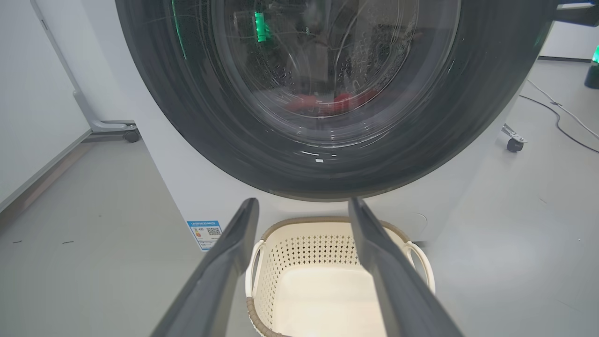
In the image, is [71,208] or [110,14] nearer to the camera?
[110,14]

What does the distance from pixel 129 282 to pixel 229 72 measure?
0.43 meters

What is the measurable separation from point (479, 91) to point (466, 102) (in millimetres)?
19

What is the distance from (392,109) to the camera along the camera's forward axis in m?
0.37

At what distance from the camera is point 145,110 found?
0.32 metres

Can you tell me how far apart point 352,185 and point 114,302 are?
0.48 metres

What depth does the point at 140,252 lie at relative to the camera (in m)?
0.47

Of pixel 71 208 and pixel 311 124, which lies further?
pixel 71 208

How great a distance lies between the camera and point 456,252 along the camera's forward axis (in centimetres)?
60.1

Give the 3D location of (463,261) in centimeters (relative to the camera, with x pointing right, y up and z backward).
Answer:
(42.2, -21.8, -58.2)

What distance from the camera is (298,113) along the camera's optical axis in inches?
13.94

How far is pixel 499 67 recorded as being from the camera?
26.8 centimetres

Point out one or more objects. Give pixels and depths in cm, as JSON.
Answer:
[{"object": "clothes", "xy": [327, 101], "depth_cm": 38.1}]

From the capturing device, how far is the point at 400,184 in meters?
0.36

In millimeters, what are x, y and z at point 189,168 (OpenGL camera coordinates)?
(-193, 17, -391)

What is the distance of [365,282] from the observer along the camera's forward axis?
482mm

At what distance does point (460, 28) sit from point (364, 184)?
0.782 feet

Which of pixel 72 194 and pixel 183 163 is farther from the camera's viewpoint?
pixel 72 194
